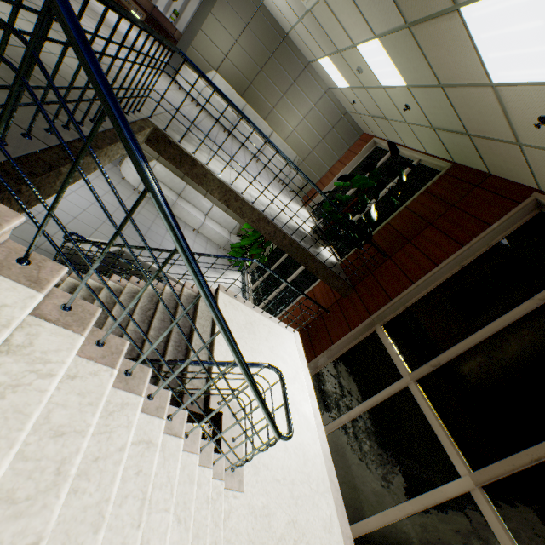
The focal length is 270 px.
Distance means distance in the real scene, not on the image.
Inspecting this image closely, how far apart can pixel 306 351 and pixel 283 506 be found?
3171 mm

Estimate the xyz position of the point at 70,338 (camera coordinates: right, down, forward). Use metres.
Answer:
(-1.09, 0.36, 1.47)

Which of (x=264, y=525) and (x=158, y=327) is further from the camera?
(x=158, y=327)

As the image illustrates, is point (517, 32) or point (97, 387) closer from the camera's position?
point (97, 387)

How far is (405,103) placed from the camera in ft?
18.2

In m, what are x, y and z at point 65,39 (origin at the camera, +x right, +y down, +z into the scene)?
(-2.88, -3.23, 3.78)

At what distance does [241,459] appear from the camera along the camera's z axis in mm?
2854

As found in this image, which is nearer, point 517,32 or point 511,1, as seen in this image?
point 511,1

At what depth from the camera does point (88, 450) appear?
149 cm

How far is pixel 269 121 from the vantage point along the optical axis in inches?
372

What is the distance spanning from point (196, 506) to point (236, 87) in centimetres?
1031

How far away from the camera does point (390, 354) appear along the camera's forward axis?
483 centimetres

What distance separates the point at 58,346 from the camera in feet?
4.61

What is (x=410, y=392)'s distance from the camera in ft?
14.0

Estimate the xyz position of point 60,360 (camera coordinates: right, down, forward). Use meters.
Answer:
(-1.06, 0.44, 1.36)

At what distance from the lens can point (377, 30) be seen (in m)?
4.36

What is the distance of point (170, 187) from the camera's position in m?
10.1

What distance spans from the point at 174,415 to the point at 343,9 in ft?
21.5

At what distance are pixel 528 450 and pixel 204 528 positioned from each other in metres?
3.45

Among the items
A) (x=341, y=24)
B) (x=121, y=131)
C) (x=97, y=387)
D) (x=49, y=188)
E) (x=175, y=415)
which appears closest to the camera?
(x=121, y=131)

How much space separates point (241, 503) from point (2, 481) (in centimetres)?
260

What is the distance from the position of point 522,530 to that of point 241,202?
17.4 feet

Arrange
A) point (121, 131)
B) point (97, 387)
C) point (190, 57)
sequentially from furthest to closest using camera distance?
point (190, 57) > point (97, 387) > point (121, 131)
